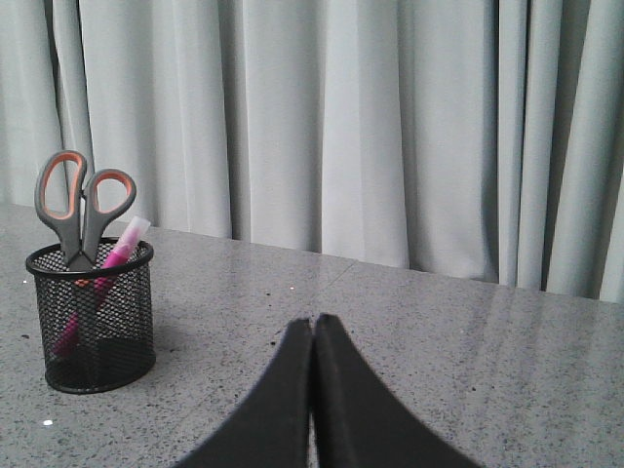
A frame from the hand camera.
[INFO] which nearer the bin located at <93, 316> or the spot at pixel <57, 38>: bin located at <93, 316>
[INFO] the spot at pixel <218, 198> camera depth (centimetres): 75.5
[INFO] which farther the pen located at <120, 252> or the spot at pixel <368, 374>: pen located at <120, 252>
[INFO] camera depth of the spot at pixel <216, 260> (centimetres): 64.8
[INFO] the spot at pixel <173, 228> vs the spot at pixel <576, 292> closest: spot at pixel <576, 292>
